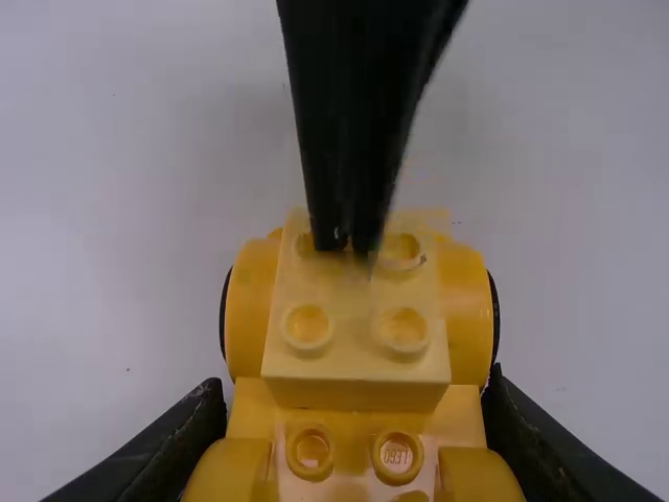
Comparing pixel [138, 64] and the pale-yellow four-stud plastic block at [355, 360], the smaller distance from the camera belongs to the pale-yellow four-stud plastic block at [355, 360].
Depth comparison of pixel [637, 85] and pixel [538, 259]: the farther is pixel [637, 85].
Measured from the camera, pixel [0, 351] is 4.4 inches away.
